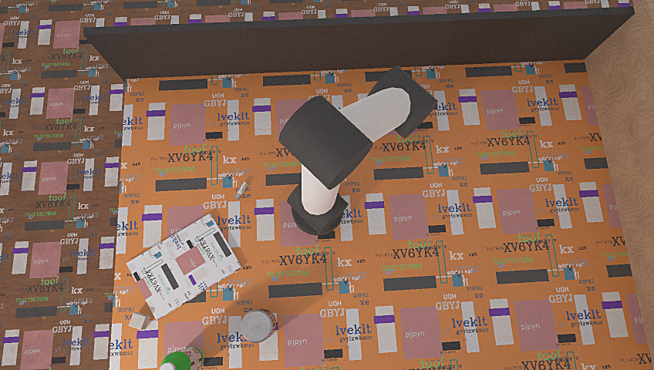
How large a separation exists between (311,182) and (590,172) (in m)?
0.880

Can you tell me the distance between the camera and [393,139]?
127.7cm

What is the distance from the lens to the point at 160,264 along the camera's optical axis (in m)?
1.164

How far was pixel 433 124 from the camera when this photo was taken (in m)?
1.292

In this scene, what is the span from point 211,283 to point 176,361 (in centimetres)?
22.4

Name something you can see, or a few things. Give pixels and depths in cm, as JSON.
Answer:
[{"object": "can", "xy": [257, 325], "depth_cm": 103.9}, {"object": "block", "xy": [139, 321], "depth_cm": 110.8}, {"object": "book", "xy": [183, 266], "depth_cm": 116.4}]

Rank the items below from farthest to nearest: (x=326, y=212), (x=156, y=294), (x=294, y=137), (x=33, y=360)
(x=33, y=360) > (x=156, y=294) > (x=326, y=212) > (x=294, y=137)

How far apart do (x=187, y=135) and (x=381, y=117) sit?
0.669 meters

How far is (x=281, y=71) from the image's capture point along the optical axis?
1316mm

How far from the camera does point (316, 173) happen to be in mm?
713

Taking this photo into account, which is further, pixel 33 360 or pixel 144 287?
pixel 33 360

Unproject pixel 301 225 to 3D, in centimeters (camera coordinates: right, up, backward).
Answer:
(-6.5, -10.5, -117.5)

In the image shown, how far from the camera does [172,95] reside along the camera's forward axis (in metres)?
1.296

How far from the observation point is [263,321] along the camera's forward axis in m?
1.041

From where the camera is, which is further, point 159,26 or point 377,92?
point 159,26

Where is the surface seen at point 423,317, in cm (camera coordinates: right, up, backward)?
(24.6, -33.9, -115.8)

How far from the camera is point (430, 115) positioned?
1.299m

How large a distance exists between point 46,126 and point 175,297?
4.648 ft
